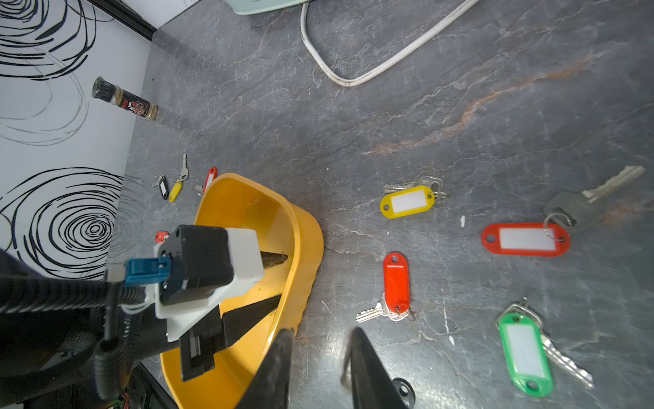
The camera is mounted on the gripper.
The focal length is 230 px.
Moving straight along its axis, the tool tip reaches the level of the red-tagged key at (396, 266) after 10.3 cm.
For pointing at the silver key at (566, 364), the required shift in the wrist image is down.
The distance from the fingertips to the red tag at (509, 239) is 16.2 cm.
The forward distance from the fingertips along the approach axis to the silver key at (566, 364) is 2.8 cm.
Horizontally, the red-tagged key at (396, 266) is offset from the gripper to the right.
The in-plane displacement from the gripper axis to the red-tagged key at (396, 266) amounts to 6.8 cm to the right and 5.5 cm down.
